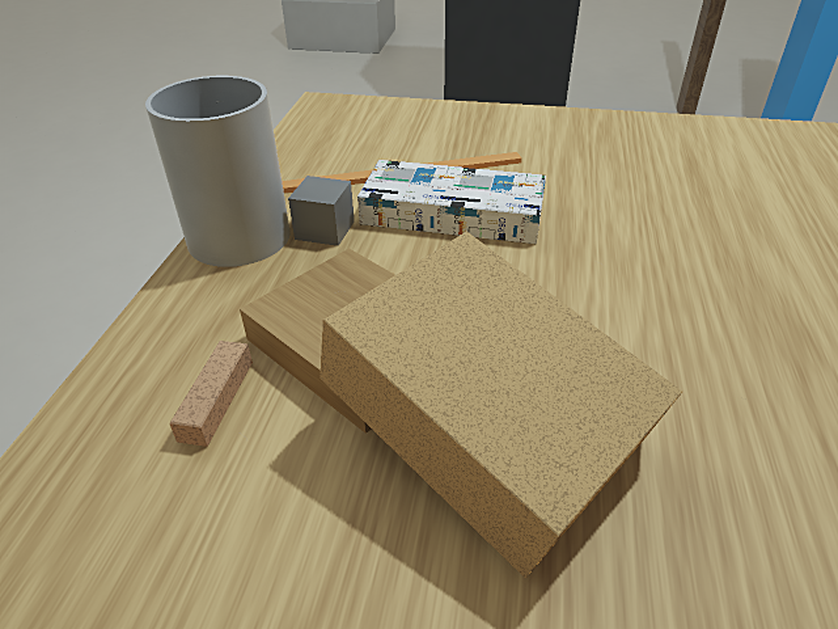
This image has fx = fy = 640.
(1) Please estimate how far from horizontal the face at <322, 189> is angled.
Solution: roughly 0 degrees
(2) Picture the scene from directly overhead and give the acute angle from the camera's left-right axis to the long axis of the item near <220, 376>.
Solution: roughly 80 degrees
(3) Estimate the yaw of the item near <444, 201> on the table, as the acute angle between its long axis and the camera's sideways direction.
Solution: roughly 13 degrees
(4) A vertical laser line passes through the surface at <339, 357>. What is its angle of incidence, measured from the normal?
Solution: roughly 90 degrees
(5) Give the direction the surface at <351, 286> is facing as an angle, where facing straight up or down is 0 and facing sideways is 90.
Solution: roughly 0 degrees
